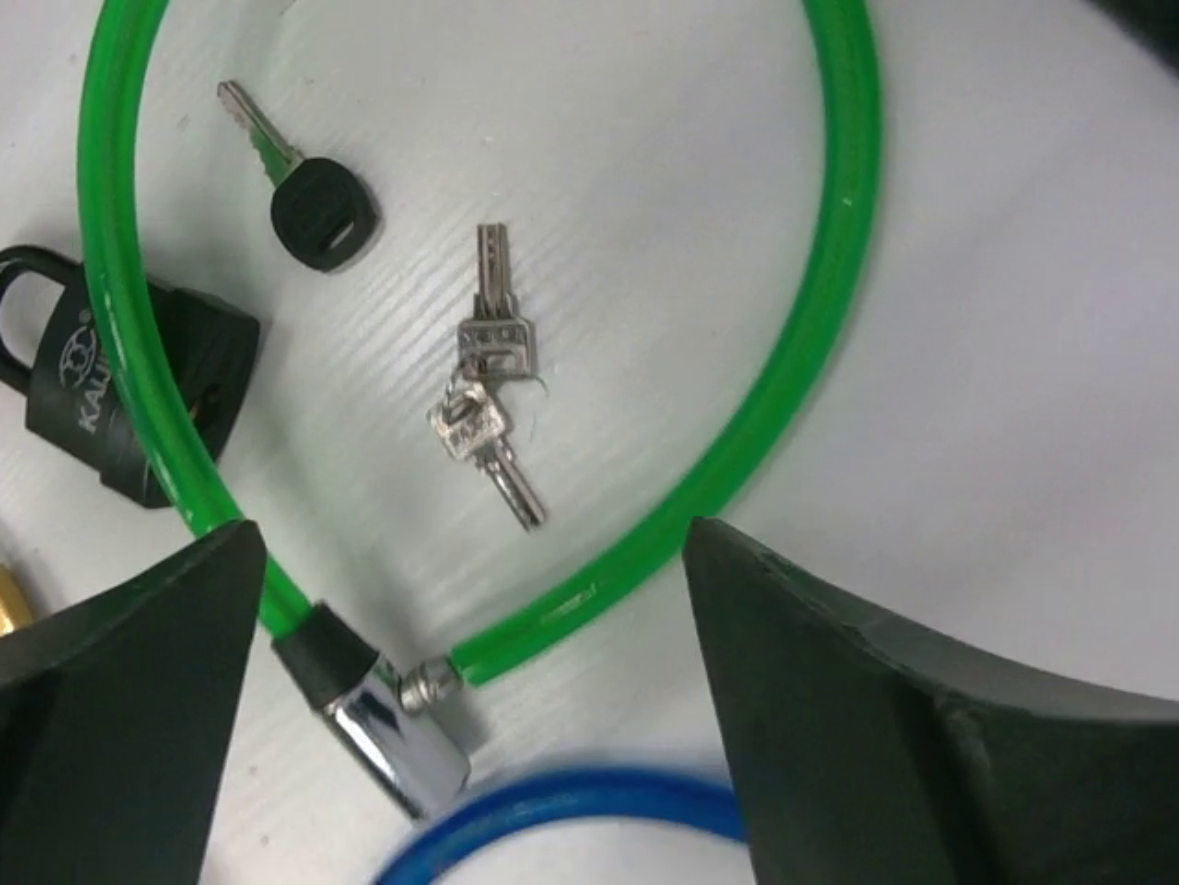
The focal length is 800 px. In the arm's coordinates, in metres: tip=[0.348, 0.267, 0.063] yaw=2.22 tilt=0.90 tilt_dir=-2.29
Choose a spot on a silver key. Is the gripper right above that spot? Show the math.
Silver key: at (466, 419)
Going straight down, the gripper lands at: (530, 508)
Gap right in the picture ≈ -0.017 m
Gap up in the picture ≈ 0.023 m
Picture right, in the arm's axes = (cos(yaw), sin(yaw)) = (cos(2.22), sin(2.22)) = (-0.605, 0.797)
Picture up, in the arm's axes = (-sin(yaw), cos(yaw)) = (-0.797, -0.605)
Move = gap right × picture right + gap up × picture up = -0.017 × (-0.605, 0.797) + 0.023 × (-0.797, -0.605) = (-0.008, -0.027) m
New position = tip + move = (0.348, 0.267) + (-0.008, -0.027) = (0.340, 0.240) m
Length of the move = √((-0.008)² + (-0.027)²) = 0.028 m
Lined up (within 0.02 m)? 0.028 ≥ 0.02, so no
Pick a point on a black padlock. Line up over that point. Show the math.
Black padlock: at (76, 415)
Going straight down, the gripper lands at: (530, 508)
Gap right in the picture ≈ -0.117 m
Gap up in the picture ≈ 0.023 m
Picture right, in the arm's axes = (cos(yaw), sin(yaw)) = (cos(2.22), sin(2.22)) = (-0.605, 0.797)
Picture up, in the arm's axes = (-sin(yaw), cos(yaw)) = (-0.797, -0.605)
Move = gap right × picture right + gap up × picture up = -0.117 × (-0.605, 0.797) + 0.023 × (-0.797, -0.605) = (0.052, -0.107) m
New position = tip + move = (0.348, 0.267) + (0.052, -0.107) = (0.400, 0.160) m
Length of the move = √(0.052² + (-0.107)²) = 0.119 m
Lined up already (within 0.02 m)? 0.119 ≥ 0.02, so no
